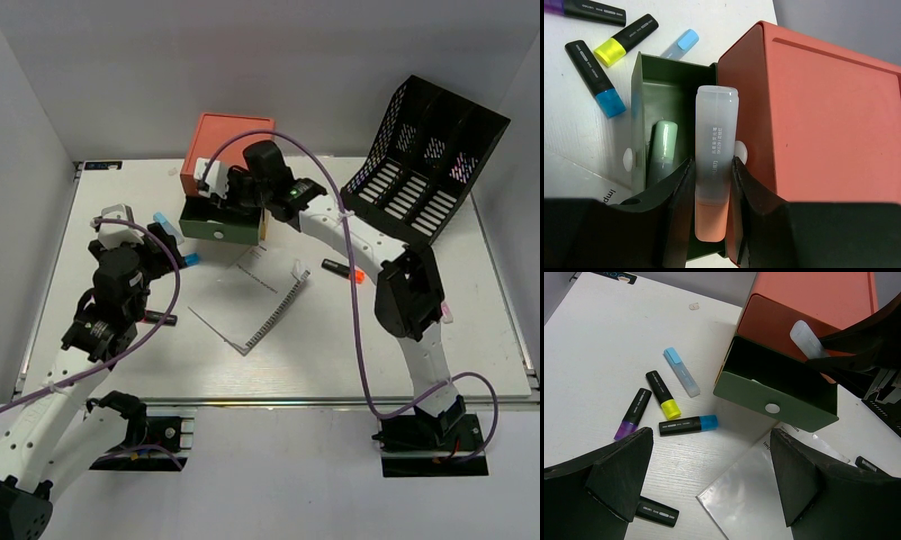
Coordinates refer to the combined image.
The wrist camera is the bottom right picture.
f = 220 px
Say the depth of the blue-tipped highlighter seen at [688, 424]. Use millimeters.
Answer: around 390 millimeters
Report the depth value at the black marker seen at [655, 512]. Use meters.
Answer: around 0.320 meters
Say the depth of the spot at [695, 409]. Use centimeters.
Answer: around 42.2 centimeters
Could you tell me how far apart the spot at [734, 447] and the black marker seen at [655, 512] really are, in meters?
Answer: around 0.171 meters
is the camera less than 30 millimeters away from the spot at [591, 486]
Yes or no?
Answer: no
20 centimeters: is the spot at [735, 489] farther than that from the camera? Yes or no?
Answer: yes
